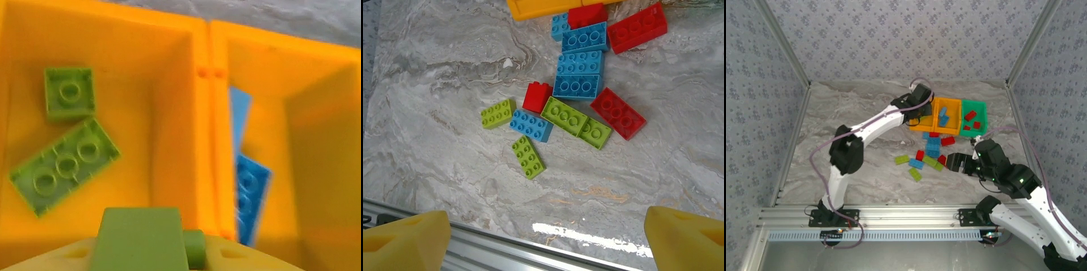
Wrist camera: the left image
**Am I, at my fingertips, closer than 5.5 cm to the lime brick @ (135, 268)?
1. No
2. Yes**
2. Yes

